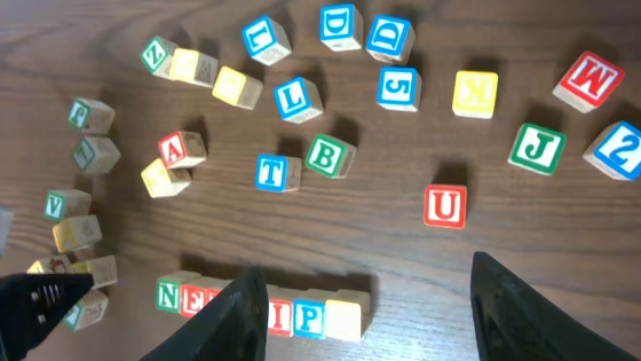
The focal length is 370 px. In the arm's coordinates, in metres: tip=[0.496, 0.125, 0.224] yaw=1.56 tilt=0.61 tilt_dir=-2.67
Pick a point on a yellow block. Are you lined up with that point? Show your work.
Yellow block: at (476, 84)
Going straight down, the gripper lands at: (439, 226)
Offset right in the picture: about 0.030 m
Offset up in the picture: about 0.105 m
Picture right, in the arm's axes = (cos(yaw), sin(yaw)) = (cos(1.56), sin(1.56)) = (0.011, 1.000)
Picture up, in the arm's axes = (-sin(yaw), cos(yaw)) = (-1.000, 0.011)
Move = offset right * picture right + offset up * picture up = 0.030 * (0.011, 1.000) + 0.105 * (-1.000, 0.011) = (-0.105, 0.031) m
New position = tip + move = (0.496, 0.125) + (-0.105, 0.031) = (0.391, 0.156) m
Length of the move = sqrt((-0.105)^2 + 0.031^2) = 0.109 m
Lined up (within 0.02 m)? 0.109 >= 0.02, so no
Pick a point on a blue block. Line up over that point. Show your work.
Blue block: at (310, 316)
Going straight down, the gripper lands at: (439, 226)
Offset right in the picture: about -0.108 m
Offset up in the picture: about -0.079 m
Picture right, in the arm's axes = (cos(yaw), sin(yaw)) = (cos(1.56), sin(1.56)) = (0.011, 1.000)
Picture up, in the arm's axes = (-sin(yaw), cos(yaw)) = (-1.000, 0.011)
Move = offset right * picture right + offset up * picture up = -0.108 * (0.011, 1.000) + (-0.079) * (-1.000, 0.011) = (0.078, -0.109) m
New position = tip + move = (0.496, 0.125) + (0.078, -0.109) = (0.574, 0.016) m
Length of the move = sqrt(0.078^2 + (-0.109)^2) = 0.134 m
Lined up already (within 0.02 m)? 0.134 >= 0.02, so no
